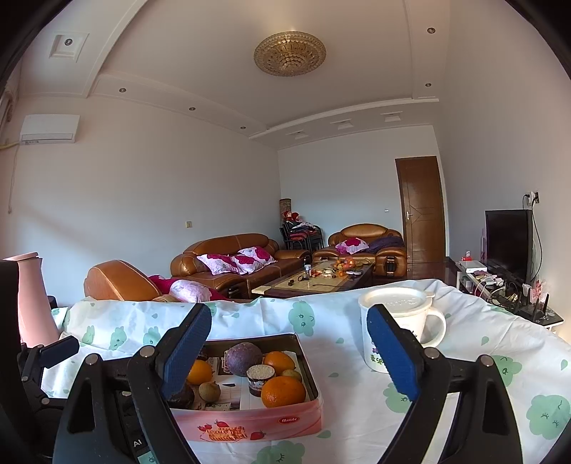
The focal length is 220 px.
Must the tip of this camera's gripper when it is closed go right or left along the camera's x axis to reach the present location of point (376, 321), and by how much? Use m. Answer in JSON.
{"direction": "right", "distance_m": 0.044}

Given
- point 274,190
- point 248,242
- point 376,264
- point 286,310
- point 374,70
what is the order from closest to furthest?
point 286,310 → point 374,70 → point 376,264 → point 248,242 → point 274,190

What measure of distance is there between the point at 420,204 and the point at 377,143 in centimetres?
155.5

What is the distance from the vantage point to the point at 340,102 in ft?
9.903

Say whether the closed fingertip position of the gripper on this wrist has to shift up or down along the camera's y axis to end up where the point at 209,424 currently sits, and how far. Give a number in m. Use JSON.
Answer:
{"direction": "down", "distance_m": 0.124}

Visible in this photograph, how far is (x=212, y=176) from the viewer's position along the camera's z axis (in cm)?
330.4

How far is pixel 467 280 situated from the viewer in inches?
58.56

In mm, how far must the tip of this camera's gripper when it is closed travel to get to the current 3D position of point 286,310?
254

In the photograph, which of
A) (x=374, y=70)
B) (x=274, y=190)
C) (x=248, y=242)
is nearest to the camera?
(x=374, y=70)

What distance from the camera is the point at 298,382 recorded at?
0.202 m

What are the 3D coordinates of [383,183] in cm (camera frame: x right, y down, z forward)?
(193.1, -125.7, 403.8)

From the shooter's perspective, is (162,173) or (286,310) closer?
(286,310)

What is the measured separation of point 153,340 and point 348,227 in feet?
13.417

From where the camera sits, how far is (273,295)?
1.641 meters

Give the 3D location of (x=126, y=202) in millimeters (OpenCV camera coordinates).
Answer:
(-1916, -514, 2048)

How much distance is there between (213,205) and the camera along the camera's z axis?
330.6 cm

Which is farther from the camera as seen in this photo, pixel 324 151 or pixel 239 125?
pixel 324 151

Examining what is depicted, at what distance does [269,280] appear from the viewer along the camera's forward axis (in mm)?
2772

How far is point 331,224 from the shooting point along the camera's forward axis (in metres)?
4.583

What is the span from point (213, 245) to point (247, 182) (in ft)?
5.373

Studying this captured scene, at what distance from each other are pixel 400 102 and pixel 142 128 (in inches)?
156.70

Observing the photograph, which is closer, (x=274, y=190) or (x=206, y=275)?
(x=206, y=275)

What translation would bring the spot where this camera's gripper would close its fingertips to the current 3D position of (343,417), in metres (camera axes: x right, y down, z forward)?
(0.056, 0.142, 0.043)

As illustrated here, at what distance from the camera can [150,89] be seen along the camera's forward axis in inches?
71.16

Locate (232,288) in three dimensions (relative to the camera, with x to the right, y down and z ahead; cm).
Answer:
(-58.6, 44.4, 222.5)

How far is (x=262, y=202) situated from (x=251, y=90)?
232.3cm

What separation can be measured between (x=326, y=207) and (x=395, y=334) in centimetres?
467.3
